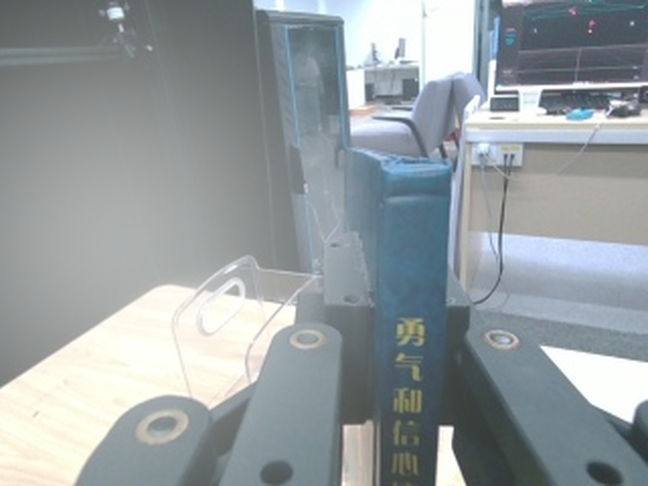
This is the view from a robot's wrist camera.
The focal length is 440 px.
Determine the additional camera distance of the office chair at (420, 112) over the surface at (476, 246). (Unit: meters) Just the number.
1.6
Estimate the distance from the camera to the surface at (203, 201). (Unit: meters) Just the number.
1.7
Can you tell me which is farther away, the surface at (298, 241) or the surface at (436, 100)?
surface at (436, 100)
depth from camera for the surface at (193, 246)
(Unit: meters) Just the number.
1.7
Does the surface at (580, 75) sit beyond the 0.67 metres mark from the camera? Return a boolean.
True
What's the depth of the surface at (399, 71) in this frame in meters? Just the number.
5.0
